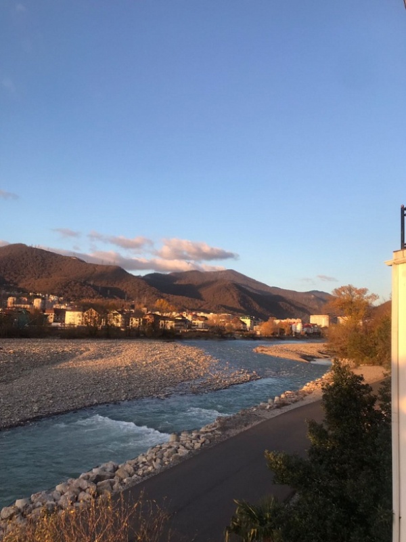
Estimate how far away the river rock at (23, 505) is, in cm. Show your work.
Endpoints: (14, 504), (30, 504)
Real size: about 25.5 cm
Size in the image = 30 - 14 = 16 px
Focal length: about 400 px
Distance = focal length * real size / size in the image = 400 * 25.5 / 16 = 637.5 cm
